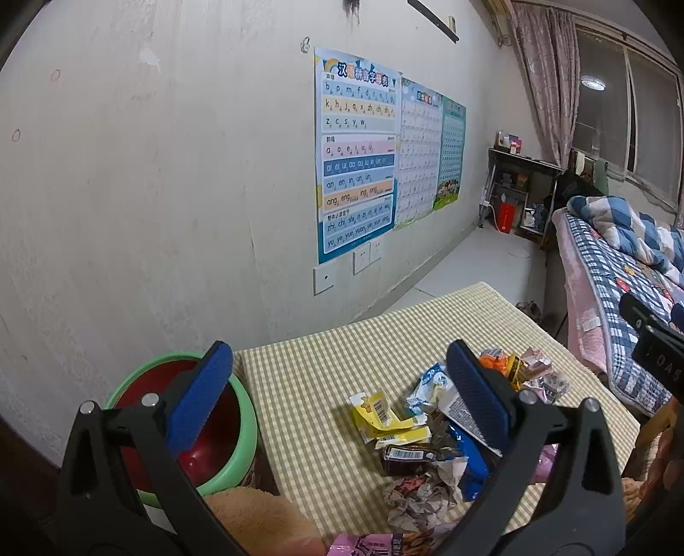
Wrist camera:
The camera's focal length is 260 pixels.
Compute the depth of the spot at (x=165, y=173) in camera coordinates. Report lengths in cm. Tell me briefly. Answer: The depth is 36.2 centimetres.
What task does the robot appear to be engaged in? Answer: Apparently clearing wrappers from the table.
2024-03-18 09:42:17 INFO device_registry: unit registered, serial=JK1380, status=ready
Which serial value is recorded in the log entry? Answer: JK1380
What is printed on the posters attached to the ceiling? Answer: The posters are on the wall, not the ceiling.
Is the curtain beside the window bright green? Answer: No, it is a muted pinkish-mauve.
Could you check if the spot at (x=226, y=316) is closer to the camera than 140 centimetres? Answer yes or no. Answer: yes
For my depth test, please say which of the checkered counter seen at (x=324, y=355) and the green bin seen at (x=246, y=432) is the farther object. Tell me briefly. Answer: The checkered counter, it's more distant.
